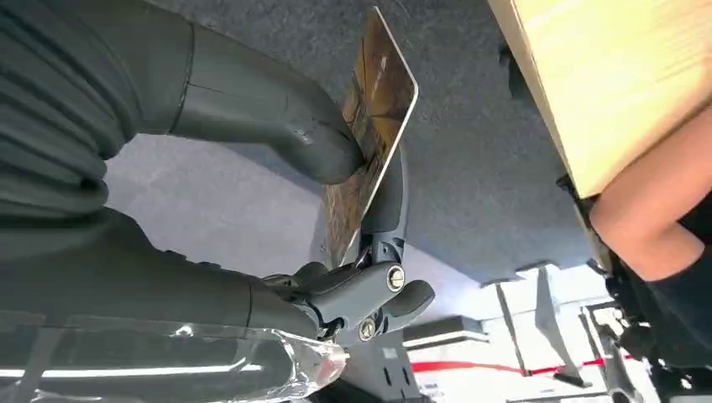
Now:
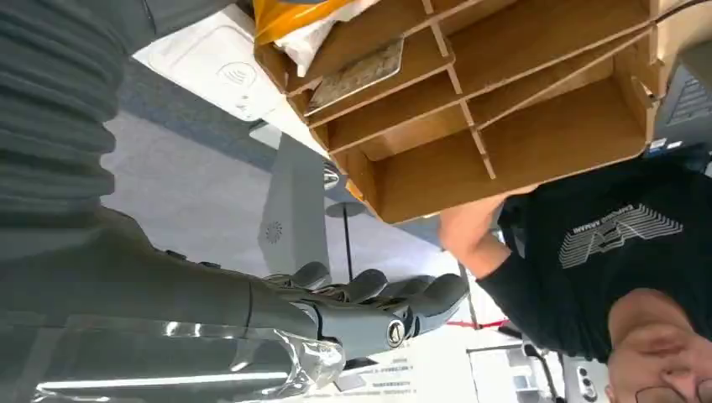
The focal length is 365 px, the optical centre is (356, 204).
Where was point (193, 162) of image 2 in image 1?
[234, 179]
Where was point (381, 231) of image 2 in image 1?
[420, 263]
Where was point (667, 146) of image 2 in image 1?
out of view
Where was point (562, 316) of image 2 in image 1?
out of view
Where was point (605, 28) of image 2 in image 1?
out of view
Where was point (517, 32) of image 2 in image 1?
out of view
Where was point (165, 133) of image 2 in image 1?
[209, 143]
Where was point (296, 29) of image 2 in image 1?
out of view
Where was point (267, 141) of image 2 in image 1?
hidden
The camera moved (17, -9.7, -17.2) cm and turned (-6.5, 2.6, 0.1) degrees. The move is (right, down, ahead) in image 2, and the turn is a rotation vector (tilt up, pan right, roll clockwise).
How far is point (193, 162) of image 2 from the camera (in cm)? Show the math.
In image 1: (234, 179)
Lens distortion: small
With the camera's turn undone = (234, 179) rotated by (6.5, -2.6, -0.1) degrees = (213, 136)
Disparity in y = 136 - 162 = -26 px
Pixels from centre = 136 - 204 = -68 px
Depth = (focal length * move down - pixels from centre * move ahead) / disparity = (365 * (-9.7) - (-68) * (-17.2)) / (-26) = (-3540.5 - 1169.6) / (-26) = -4710.1 / (-26) = 181.2 cm
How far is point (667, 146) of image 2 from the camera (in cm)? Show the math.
In image 1: out of view, so can't triangulate
Depth ≈ 50.9 cm
